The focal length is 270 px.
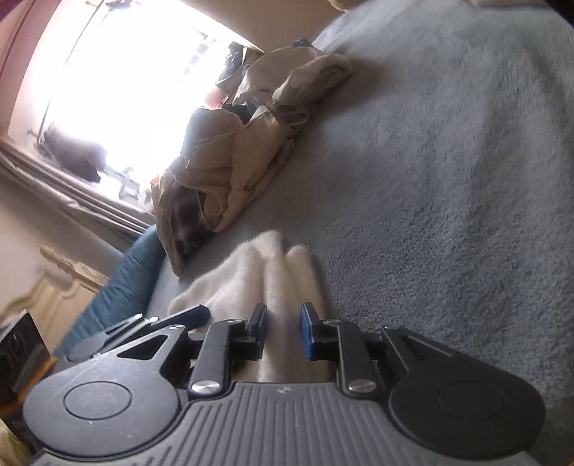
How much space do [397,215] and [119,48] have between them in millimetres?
2909

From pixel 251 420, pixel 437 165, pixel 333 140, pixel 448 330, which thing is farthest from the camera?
pixel 333 140

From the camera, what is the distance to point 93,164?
6.020 ft

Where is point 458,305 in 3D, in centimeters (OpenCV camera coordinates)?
(7.7, 2.7, 10.0)

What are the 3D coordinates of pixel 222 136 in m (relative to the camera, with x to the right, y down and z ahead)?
(-0.101, -0.169, 0.375)

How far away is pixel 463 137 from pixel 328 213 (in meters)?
0.13

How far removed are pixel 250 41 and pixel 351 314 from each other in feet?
6.19

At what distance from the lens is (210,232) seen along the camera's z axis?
50.9 centimetres

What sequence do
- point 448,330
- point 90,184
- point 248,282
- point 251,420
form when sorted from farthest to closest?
point 90,184, point 248,282, point 448,330, point 251,420

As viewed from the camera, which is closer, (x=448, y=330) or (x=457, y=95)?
(x=448, y=330)

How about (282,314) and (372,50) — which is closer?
(282,314)

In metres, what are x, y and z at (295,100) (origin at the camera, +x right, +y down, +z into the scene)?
(0.011, -0.217, 0.351)

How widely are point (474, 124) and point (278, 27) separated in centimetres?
182.1

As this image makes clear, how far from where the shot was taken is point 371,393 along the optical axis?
5.4 centimetres

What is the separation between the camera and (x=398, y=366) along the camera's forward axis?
0.217 ft

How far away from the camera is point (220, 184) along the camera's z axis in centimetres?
42.7

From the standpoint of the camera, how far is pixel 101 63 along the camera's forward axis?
162.6 cm

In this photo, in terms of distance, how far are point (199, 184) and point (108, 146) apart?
261.9cm

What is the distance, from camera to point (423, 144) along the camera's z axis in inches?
6.25

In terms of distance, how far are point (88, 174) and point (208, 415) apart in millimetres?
2550

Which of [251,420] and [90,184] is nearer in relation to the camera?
[251,420]

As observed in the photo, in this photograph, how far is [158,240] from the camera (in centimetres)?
115.3

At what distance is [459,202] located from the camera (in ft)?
0.39
